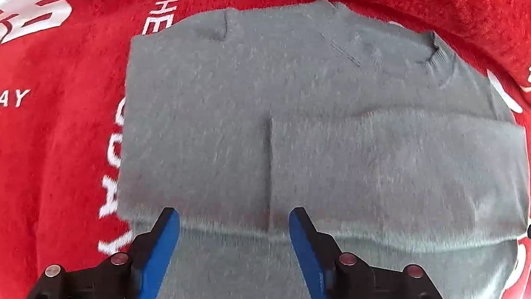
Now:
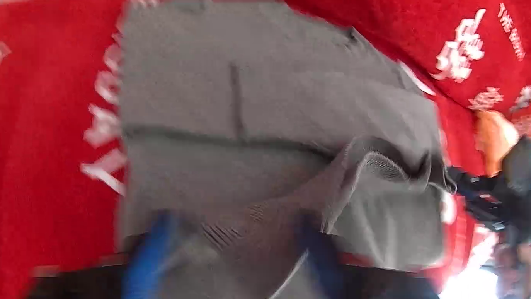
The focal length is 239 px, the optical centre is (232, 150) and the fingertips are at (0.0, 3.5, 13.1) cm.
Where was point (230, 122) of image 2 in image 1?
[258, 203]
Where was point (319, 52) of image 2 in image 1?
[387, 80]
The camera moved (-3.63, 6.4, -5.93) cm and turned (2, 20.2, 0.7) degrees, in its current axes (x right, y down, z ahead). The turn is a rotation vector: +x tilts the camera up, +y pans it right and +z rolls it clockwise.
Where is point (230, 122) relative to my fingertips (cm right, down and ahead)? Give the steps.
Match in image 1: (258, 203)
Lens distortion: small
Corrected for the turn = (258, 203) rotated by (-2, -20.2, -0.7) degrees = (173, 213)
Shift in y = 213 - 122 = 91 px
Pixels from centre = 213 - 150 = 63 px
Depth = (focal length * move down - pixels from centre * move ahead) / shift = (239 * 6.4 - 63 * (-5.93)) / 91 = (1529.6 - (-373.59)) / 91 = 1903.19 / 91 = 20.9 cm
Right of the camera = (x - centre x) * depth / focal length = (230 - 232) * 20.9 / 239 = -0.2 cm
Down from the camera = (y - centre y) * depth / focal length = (122 - 150) * 20.9 / 239 = -2.4 cm
Offset = (right, down, depth) - fingertips = (-0.2, -2.4, 20.9) - (0.0, 3.5, 13.1) = (-0.2, -5.9, 7.8) cm
Would the fingertips close on that exact spot? no
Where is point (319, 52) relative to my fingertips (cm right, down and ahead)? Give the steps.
Match in image 1: (387, 80)
Lens distortion: noticeable, but triangulation still works here
Corrected for the turn = (387, 80) rotated by (-2, -20.2, -0.7) degrees = (285, 97)
Shift in y = 97 - 52 = 45 px
Pixels from centre = 97 - 150 = -53 px
Depth = (focal length * move down - pixels from centre * move ahead) / shift = (239 * 6.4 - (-53) * (-5.93)) / 45 = (1529.6 - 314.29) / 45 = 1215.31 / 45 = 27.0 cm
Right of the camera ~ 10.9 cm
Down from the camera ~ -12.4 cm
Offset = (right, down, depth) - fingertips = (10.9, -12.4, 27.0) - (0.0, 3.5, 13.1) = (10.9, -15.9, 13.9) cm
Would the fingertips close on that exact spot? no
